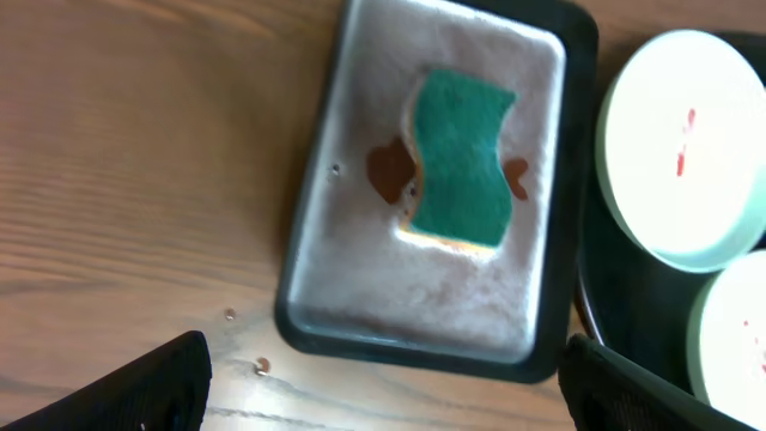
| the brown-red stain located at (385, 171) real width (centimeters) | 3.4 |
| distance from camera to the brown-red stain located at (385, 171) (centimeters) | 27.1 |
